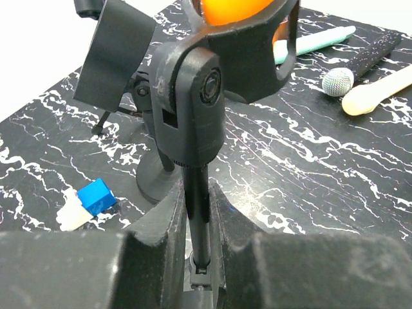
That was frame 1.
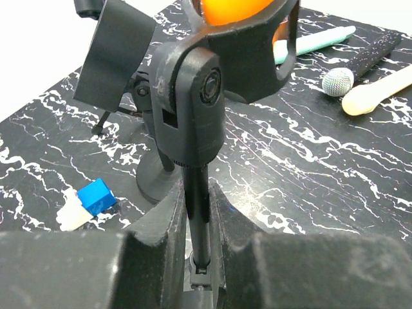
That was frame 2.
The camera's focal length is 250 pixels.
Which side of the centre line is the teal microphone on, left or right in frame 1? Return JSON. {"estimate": "right"}
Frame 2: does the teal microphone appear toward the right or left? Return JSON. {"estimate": "right"}
